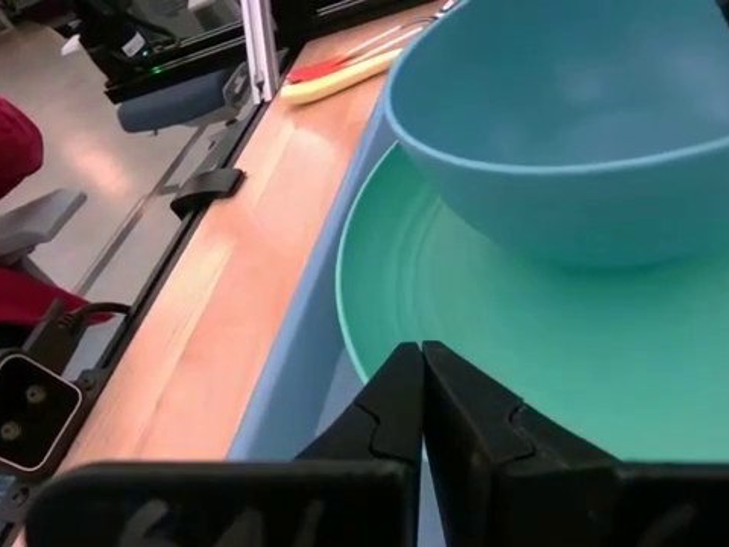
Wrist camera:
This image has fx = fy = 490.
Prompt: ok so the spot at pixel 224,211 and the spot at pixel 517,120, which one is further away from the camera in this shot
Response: the spot at pixel 224,211

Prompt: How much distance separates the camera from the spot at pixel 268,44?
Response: 442 mm

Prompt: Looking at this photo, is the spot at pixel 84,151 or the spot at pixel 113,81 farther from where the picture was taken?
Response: the spot at pixel 84,151

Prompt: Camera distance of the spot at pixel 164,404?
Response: 237 mm

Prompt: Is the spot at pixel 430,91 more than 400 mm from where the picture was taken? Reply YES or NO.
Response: NO

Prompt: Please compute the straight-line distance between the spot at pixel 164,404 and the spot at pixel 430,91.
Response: 187 mm

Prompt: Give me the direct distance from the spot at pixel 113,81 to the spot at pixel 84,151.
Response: 2956 mm

